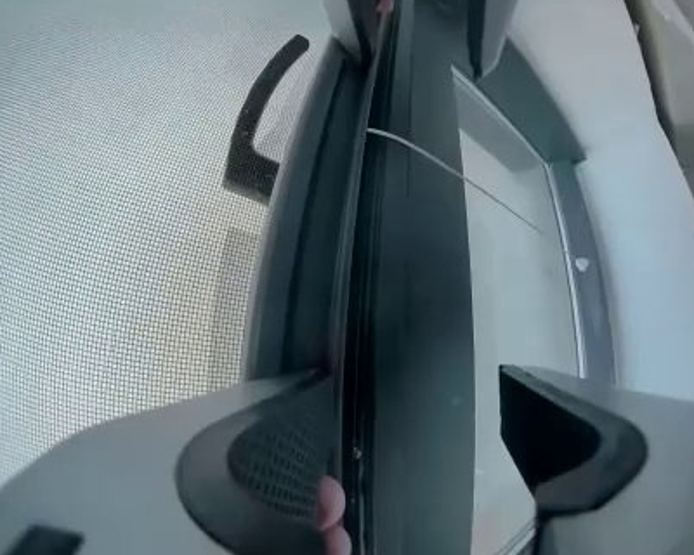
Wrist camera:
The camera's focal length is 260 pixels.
- What's the depth of the point at x=592, y=236 in this frame, in metres? Round it.
- 0.49 m
- Can you tell me whether the point at x=641, y=333 or the point at x=587, y=250 is closer to the camera?
- the point at x=641, y=333
- the depth at the point at x=306, y=200, in metres? Round it.
- 0.13 m
- which is nearer, the point at x=193, y=318 or the point at x=615, y=356
- the point at x=193, y=318
